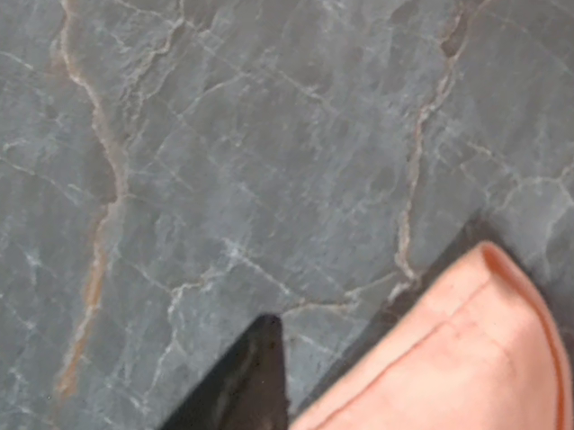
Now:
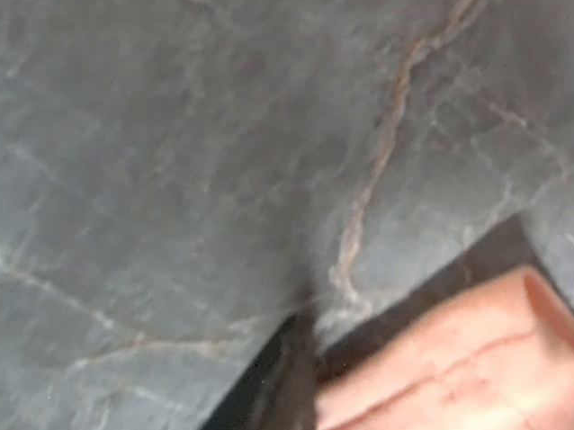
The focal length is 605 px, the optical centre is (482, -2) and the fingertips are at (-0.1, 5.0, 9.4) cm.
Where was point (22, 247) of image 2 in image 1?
[246, 243]
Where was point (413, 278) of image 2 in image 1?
[437, 258]
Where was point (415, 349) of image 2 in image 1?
[432, 301]
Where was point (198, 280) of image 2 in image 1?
[328, 263]
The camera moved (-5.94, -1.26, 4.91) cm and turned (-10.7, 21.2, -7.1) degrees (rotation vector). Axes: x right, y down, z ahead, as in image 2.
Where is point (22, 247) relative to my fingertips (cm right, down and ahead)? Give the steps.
Match in image 1: (246, 243)
Lens distortion: small, but non-square pixels can throw off triangulation
Depth by eye ≈ 9.0 cm
Right of the camera ≈ -6.8 cm
Down from the camera ≈ 3.5 cm
Offset = (right, down, depth) - fingertips = (-6.8, 3.5, 9.0) - (-0.1, 5.0, 9.4) = (-6.7, -1.5, -0.4) cm
Would the fingertips close on that exact spot? no
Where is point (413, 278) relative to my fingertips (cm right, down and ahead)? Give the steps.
Match in image 1: (437, 258)
Lens distortion: small
Without the rotation = (437, 258) rotated by (10.7, -21.2, 7.1) degrees = (177, 130)
Disparity in x = 177 - 413 = -236 px
Pixels from centre = 177 - 482 = -305 px
Depth = (focal length × move right - pixels from centre × move ahead) / disparity = (605 × (-5.94) - (-305) × 4.91) / (-236) = (-3593.7 - (-1497.55)) / (-236) = -2096.15 / (-236) = 8.9 cm
Right of the camera ≈ -1.0 cm
Down from the camera ≈ 3.8 cm
Offset = (right, down, depth) - fingertips = (-1.0, 3.8, 8.9) - (-0.1, 5.0, 9.4) = (-0.9, -1.2, -0.5) cm
Would the fingertips close on that exact spot? maybe
